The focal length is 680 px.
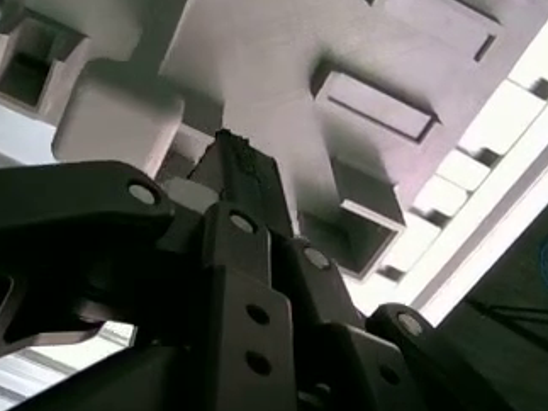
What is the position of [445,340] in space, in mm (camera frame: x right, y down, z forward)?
(31, 25, 129)

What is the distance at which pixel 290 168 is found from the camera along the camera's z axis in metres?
0.336

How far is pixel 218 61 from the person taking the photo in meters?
0.307

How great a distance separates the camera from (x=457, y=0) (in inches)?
11.48

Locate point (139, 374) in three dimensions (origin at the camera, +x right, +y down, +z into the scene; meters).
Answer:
(-0.017, 0.021, 0.083)

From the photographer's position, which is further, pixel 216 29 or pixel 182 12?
pixel 216 29

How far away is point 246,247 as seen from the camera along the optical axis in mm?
120

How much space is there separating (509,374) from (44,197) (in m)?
1.587

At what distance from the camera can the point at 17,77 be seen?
11.13 inches

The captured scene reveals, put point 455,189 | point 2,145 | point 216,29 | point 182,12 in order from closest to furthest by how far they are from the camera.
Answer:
point 182,12 < point 216,29 < point 2,145 < point 455,189

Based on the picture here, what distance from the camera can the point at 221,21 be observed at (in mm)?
298

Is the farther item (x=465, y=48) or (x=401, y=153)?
(x=401, y=153)

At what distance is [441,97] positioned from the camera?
32.1cm

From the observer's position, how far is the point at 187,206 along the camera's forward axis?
13.3cm

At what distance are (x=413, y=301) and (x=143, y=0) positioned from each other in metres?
0.220

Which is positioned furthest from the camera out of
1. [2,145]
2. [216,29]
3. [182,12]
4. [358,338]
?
[2,145]

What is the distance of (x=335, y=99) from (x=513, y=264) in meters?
1.177

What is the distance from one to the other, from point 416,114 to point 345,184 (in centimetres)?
4.4

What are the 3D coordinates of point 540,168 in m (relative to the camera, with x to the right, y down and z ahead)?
(0.131, -0.018, 0.352)

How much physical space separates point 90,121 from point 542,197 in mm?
261

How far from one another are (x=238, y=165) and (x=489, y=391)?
7.4 centimetres

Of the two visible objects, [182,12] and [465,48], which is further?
[465,48]

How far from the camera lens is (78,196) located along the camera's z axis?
0.105 meters
